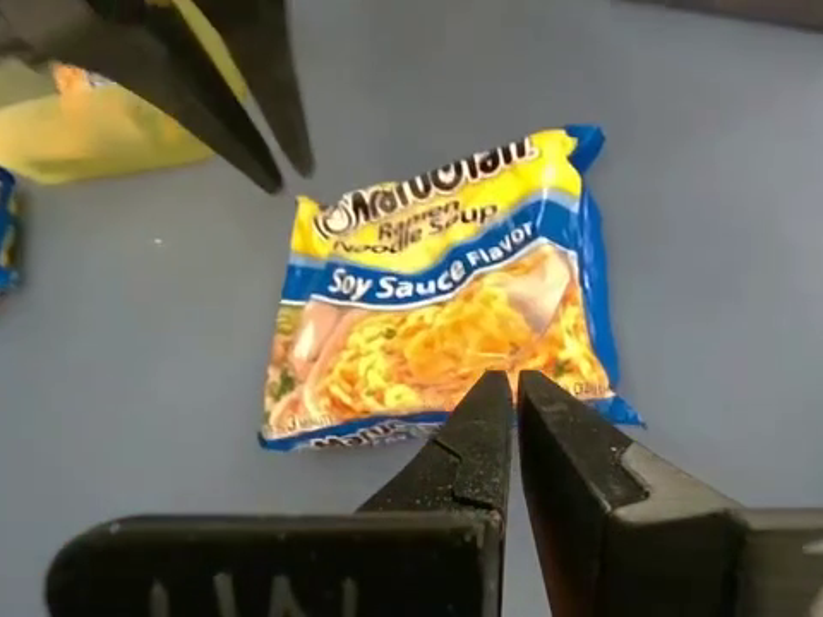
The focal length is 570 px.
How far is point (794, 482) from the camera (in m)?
0.162
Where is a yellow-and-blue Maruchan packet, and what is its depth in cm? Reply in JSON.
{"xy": [446, 293], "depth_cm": 18.8}
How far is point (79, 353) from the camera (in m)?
0.299
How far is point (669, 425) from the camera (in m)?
0.180
